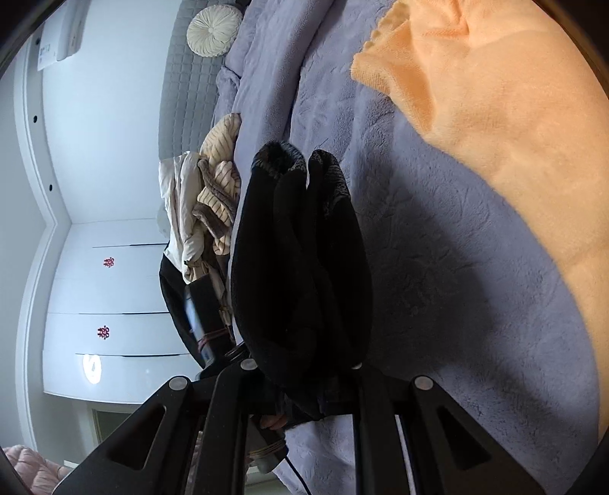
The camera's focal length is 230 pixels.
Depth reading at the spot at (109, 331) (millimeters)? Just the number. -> 1340
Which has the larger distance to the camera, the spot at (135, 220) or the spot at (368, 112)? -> spot at (135, 220)
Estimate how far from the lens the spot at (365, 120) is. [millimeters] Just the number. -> 150
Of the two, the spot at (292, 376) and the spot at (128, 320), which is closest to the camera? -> spot at (292, 376)
